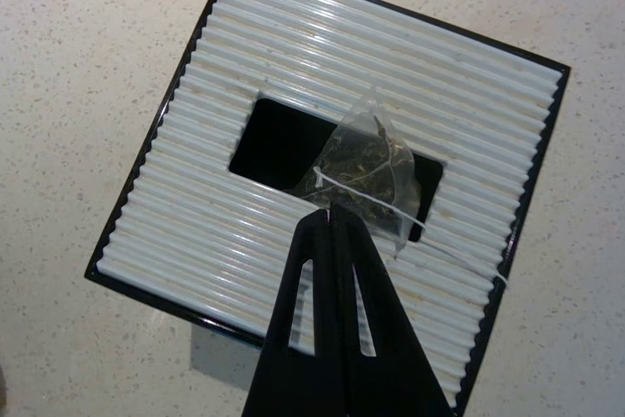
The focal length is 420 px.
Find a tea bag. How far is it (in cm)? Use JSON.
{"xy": [362, 176], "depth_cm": 14.0}
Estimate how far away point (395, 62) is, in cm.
14.4
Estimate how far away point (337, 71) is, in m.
0.144
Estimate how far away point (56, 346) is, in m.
0.275
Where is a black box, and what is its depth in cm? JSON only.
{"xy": [241, 216], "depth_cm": 13.8}
